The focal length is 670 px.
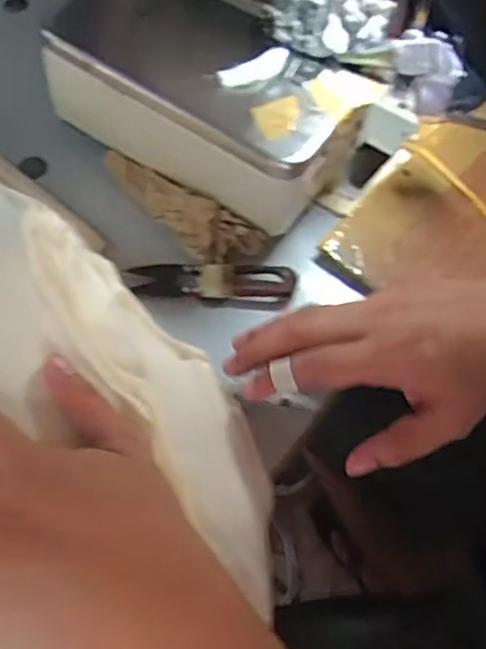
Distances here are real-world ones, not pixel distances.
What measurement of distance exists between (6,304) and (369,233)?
258 millimetres

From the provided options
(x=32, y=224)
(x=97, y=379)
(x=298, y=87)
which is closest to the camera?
(x=97, y=379)

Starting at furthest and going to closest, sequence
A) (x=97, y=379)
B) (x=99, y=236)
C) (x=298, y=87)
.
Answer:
(x=99, y=236) → (x=298, y=87) → (x=97, y=379)

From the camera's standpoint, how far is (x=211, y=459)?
0.373 meters

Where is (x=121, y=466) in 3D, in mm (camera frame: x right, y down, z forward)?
(-60, 68, 330)

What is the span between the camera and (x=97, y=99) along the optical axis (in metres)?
0.461

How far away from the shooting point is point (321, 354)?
1.218 ft

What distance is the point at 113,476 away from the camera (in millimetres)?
324

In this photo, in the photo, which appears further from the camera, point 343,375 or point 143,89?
point 143,89

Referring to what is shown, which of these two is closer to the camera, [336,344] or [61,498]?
[61,498]

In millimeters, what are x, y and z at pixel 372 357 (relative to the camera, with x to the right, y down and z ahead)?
(68, 17, 364)

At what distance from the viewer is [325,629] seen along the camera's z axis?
569mm

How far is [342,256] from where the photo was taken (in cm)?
48.0

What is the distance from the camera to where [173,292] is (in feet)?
1.503

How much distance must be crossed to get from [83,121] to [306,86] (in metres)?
0.174

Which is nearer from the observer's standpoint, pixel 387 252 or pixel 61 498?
pixel 61 498

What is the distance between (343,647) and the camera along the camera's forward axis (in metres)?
0.556

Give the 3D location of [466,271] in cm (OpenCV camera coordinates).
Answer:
(15.5, -3.8, 47.8)

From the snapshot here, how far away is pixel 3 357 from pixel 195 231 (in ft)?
0.568

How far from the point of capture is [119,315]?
1.312 ft

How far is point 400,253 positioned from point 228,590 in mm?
262

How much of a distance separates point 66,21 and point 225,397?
0.303 meters

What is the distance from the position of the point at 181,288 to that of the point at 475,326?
0.189m
